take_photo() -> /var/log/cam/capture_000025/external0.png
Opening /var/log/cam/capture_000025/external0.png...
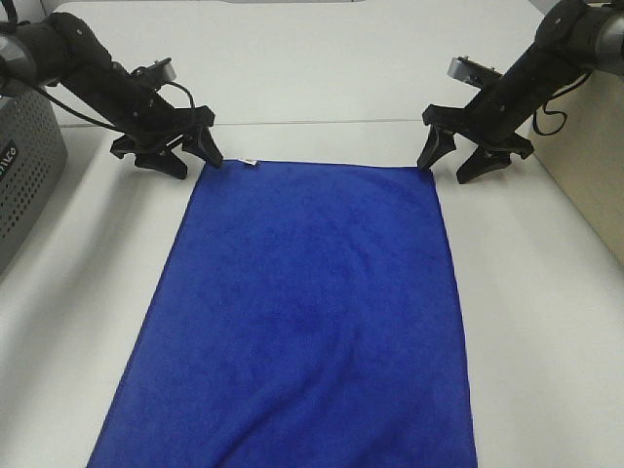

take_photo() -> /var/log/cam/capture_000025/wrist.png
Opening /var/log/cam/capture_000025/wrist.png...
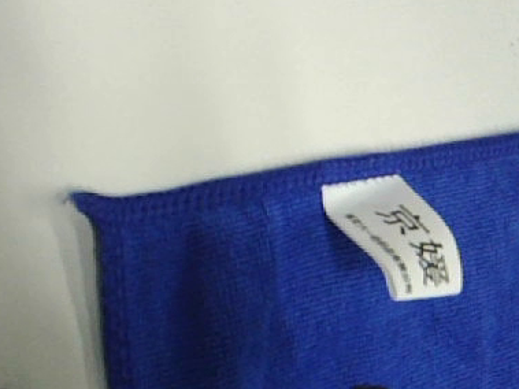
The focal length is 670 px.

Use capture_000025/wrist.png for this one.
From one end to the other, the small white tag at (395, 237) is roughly 1.3 inches.
